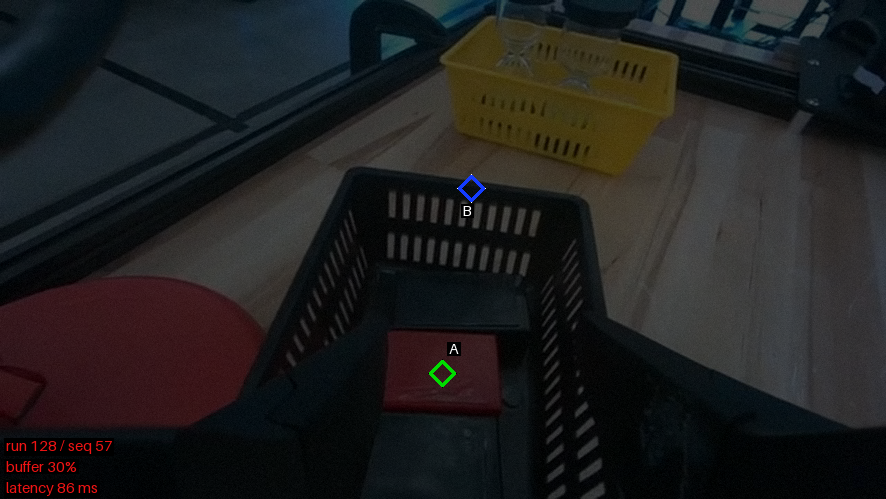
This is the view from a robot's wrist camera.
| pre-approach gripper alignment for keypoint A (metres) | left 0.012, then down 0.050 |
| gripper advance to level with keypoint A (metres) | 0.055 |
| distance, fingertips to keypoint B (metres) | 0.111 |
